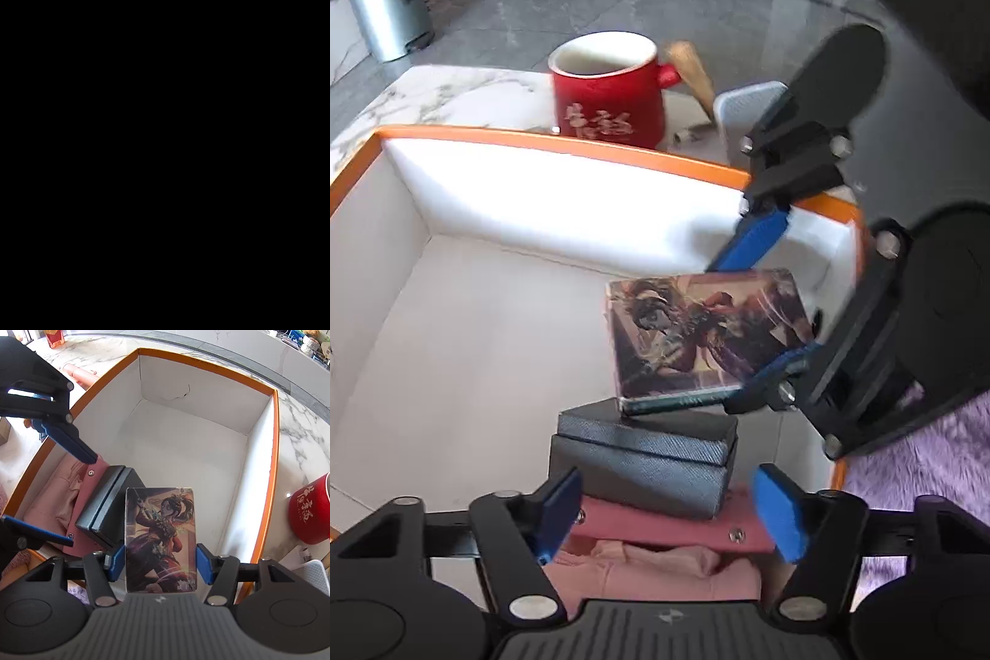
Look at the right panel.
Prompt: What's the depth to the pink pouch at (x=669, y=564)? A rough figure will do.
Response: The range from the camera to the pink pouch at (x=669, y=564) is 129 mm.

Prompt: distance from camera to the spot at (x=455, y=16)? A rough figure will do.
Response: Relative to the camera, the spot at (x=455, y=16) sits at a depth of 1354 mm.

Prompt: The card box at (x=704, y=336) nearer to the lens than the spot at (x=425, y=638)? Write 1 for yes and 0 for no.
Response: 0

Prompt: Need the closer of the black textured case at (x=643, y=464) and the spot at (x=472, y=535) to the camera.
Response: Depth-wise, of the black textured case at (x=643, y=464) and the spot at (x=472, y=535), the nearer is the spot at (x=472, y=535).

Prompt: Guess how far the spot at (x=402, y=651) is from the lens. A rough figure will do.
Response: Relative to the camera, the spot at (x=402, y=651) sits at a depth of 43 mm.

